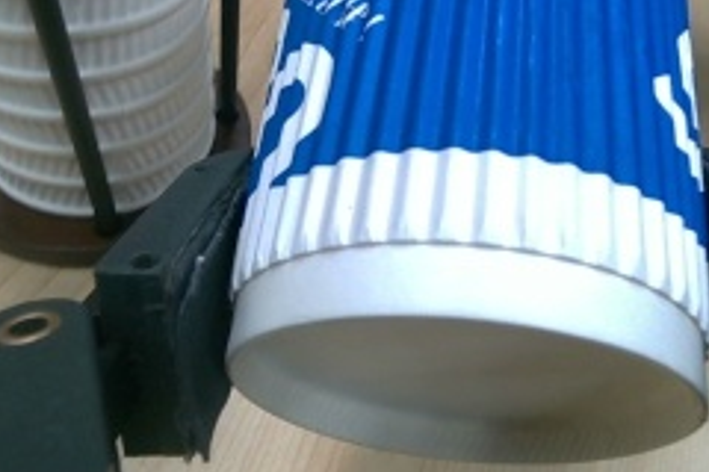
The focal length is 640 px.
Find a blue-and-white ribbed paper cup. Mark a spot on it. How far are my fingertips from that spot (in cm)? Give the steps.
Where the fingertips would meet: at (457, 196), depth ≈ 11.4 cm
Blue-and-white ribbed paper cup: at (474, 293), depth ≈ 5.6 cm
Ahead = object depth − fingertip depth = 5.6 − 11.4 = -5.8 cm
Right of the fingertips ≈ -0.3 cm
Down from the fingertips ≈ 0.5 cm
Straight-line distance = √(ahead² + right² + down²) = √((-5.8)² + (-0.3)² + 0.5²) = 5.8 cm
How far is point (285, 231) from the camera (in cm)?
6.5
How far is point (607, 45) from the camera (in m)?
0.07
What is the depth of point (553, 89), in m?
0.07
